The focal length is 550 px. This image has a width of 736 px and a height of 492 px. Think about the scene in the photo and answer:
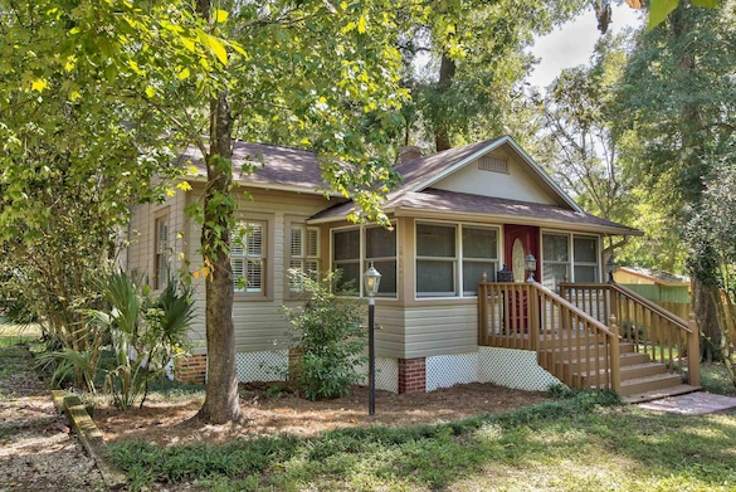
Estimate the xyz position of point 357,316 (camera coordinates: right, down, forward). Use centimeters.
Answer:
(-18, 127, 989)

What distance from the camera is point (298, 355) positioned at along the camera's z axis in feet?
34.0

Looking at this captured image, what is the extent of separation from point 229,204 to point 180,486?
2.61m

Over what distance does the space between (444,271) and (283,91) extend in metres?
5.29

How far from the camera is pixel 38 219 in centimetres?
547

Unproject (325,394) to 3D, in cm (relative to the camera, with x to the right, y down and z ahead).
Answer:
(-67, 232, 859)

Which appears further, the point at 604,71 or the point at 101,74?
the point at 604,71

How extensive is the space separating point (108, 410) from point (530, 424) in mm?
5365

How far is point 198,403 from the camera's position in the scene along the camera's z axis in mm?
7847

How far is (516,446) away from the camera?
5842mm

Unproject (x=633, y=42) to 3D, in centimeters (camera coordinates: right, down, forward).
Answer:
(825, -633, 1699)

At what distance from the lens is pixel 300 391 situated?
353 inches

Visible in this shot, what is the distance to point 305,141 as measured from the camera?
21.5 feet

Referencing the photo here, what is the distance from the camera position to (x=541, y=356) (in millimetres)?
9144

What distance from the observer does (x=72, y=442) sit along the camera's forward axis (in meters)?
5.87

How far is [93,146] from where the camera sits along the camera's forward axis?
646 cm

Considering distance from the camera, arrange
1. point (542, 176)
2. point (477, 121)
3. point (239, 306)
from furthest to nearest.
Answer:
1. point (477, 121)
2. point (542, 176)
3. point (239, 306)

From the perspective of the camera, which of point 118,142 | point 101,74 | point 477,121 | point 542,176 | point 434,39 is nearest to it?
point 101,74

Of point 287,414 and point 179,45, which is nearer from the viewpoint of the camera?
point 179,45

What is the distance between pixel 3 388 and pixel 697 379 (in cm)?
1187

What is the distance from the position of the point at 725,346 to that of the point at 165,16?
394 inches

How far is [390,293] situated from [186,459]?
17.5ft

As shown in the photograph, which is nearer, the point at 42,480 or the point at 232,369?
the point at 42,480
